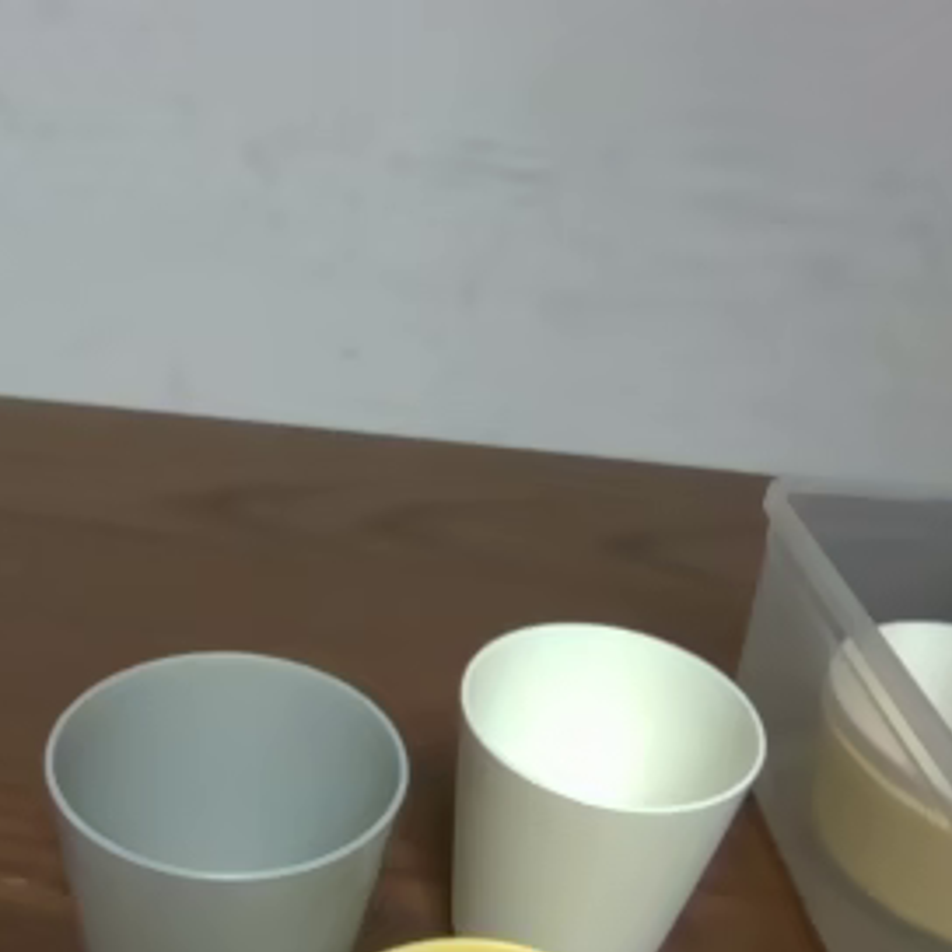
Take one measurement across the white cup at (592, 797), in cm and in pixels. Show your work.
Physical size ≈ 6.4 cm
Opposite edges: (461, 753), (719, 841)
Size in the image = √((719 - 461)² + (841 - 753)²) = 273 px
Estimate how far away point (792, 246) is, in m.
0.557
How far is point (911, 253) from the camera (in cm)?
56.1
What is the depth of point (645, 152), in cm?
53.0
